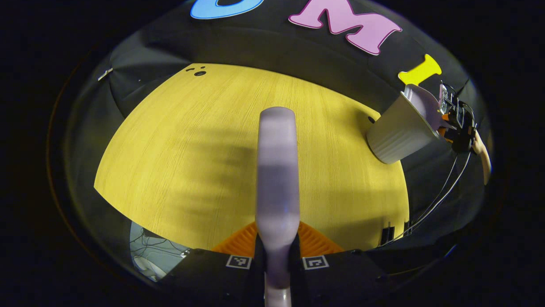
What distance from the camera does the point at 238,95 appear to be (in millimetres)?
432

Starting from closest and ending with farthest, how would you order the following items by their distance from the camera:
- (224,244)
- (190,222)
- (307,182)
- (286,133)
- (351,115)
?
(224,244) < (286,133) < (190,222) < (307,182) < (351,115)

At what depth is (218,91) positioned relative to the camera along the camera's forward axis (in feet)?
1.404

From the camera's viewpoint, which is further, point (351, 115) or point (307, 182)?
point (351, 115)

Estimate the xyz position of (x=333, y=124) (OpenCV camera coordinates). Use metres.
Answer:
(0.217, -0.118, 0.461)

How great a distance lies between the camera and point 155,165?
25.9 cm

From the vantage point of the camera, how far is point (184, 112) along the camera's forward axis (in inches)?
13.90

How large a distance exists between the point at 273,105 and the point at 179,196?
1.298ft

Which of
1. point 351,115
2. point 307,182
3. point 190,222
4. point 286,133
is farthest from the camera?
point 351,115

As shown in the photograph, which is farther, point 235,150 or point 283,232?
point 235,150

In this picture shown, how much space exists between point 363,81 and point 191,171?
2.526 ft

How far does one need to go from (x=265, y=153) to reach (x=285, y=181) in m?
0.033

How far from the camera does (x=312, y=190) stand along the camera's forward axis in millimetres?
319

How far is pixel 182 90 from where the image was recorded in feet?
1.321

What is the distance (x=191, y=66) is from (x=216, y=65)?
0.141 meters

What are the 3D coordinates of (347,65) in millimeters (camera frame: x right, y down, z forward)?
(318, -431, 435)

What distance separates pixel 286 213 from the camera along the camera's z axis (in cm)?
10.1

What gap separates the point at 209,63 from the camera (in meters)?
0.536

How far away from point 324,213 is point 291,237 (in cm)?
24.1

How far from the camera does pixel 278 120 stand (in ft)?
0.455

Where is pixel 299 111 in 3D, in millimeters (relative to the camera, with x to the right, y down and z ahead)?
(91, -162, 454)

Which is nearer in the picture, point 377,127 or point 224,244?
point 224,244

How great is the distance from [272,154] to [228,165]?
209 millimetres
